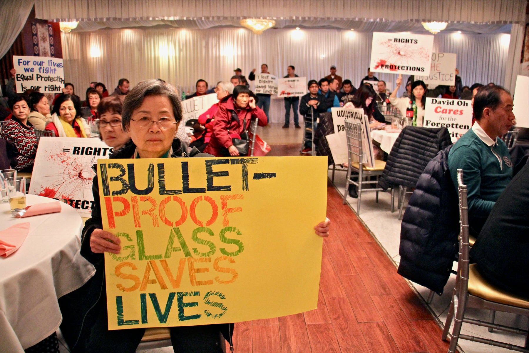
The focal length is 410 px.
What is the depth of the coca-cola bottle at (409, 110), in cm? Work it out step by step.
Endpoints: (410, 100), (408, 117)
Real span: about 21.3 cm
Apparent span = sqrt((410 - 408)^2 + (117 - 100)^2) = 17 px
Distance = focal length * real span / apparent span = 410 * 21.3 / 17 = 513.7 cm
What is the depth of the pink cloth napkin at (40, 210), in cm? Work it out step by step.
Endpoints: (20, 217), (61, 210)
Real span: about 18.3 cm
Apparent span = sqrt((61 - 20)^2 + (217 - 210)^2) = 42 px
Distance = focal length * real span / apparent span = 410 * 18.3 / 42 = 178.6 cm
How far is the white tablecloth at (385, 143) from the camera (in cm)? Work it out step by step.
Endpoints: (371, 131), (394, 143)
Real span: about 30.3 cm
Apparent span = sqrt((394 - 371)^2 + (143 - 131)^2) = 26 px
Distance = focal length * real span / apparent span = 410 * 30.3 / 26 = 477.8 cm
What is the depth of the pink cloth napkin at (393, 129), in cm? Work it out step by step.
Endpoints: (384, 128), (401, 130)
Real span: about 20.6 cm
Apparent span = sqrt((401 - 384)^2 + (130 - 128)^2) = 17 px
Distance = focal length * real span / apparent span = 410 * 20.6 / 17 = 496.8 cm
